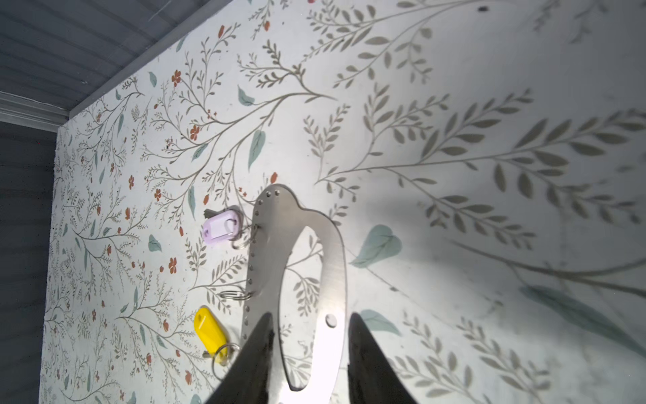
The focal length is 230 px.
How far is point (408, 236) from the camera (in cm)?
12.2
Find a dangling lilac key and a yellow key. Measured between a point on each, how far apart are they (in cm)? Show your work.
Dangling lilac key: at (220, 229), depth ≈ 19.9 cm
Yellow key: at (209, 333), depth ≈ 19.5 cm
Offset across the image ≈ 8.3 cm
Depth offset = 19.9 − 19.5 = 0.4 cm
Total distance = √(offset across the image² + depth offset²) = √(8.3² + 0.4²) = 8.3 cm
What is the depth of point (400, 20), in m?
0.130
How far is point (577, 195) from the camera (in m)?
0.090
